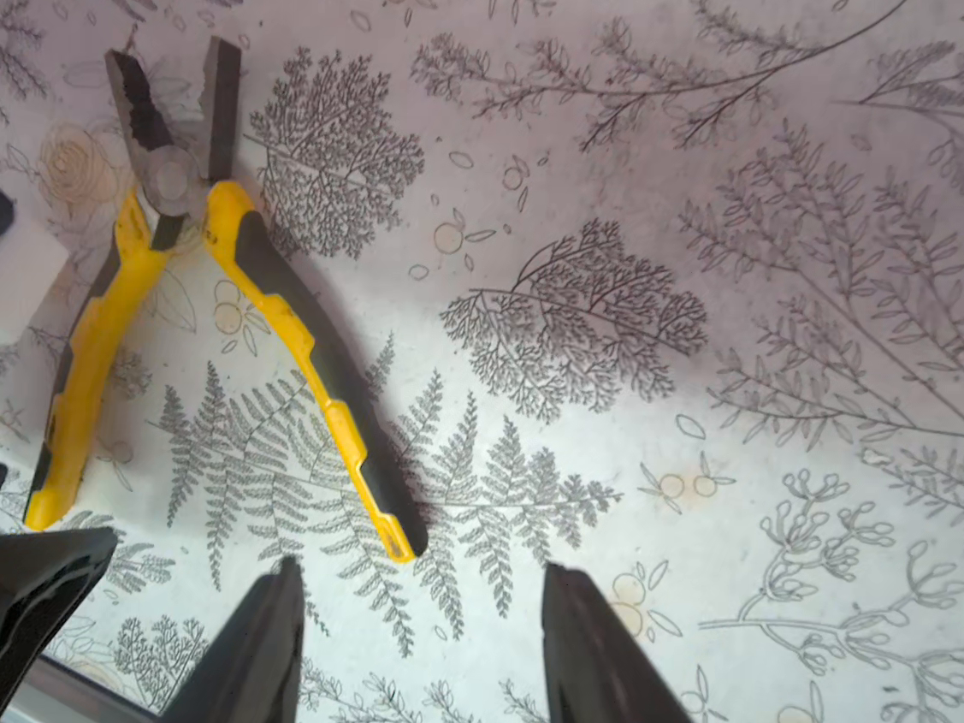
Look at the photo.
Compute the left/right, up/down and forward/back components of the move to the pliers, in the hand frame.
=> 79 mm left, 30 mm up, 110 mm forward
